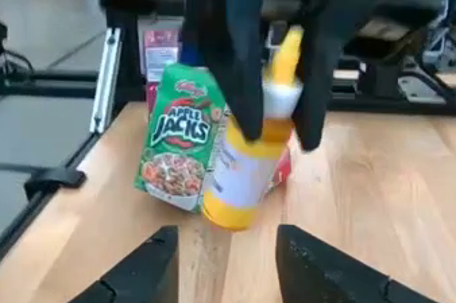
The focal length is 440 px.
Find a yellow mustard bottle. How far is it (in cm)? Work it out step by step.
Pixel: (246, 159)
Edges: (217, 223), (301, 34)
Span in the image = sqrt((301 - 217)**2 + (223 - 34)**2) = 207 px
Real span ~ 11.3 cm
Distance = focal length * real span / span in the image = 440 * 11.3 / 207 = 24.0 cm
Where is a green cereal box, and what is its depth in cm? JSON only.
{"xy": [186, 119], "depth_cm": 39.0}
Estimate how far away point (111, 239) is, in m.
0.382
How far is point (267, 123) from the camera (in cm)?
21.9
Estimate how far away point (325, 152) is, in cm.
51.1
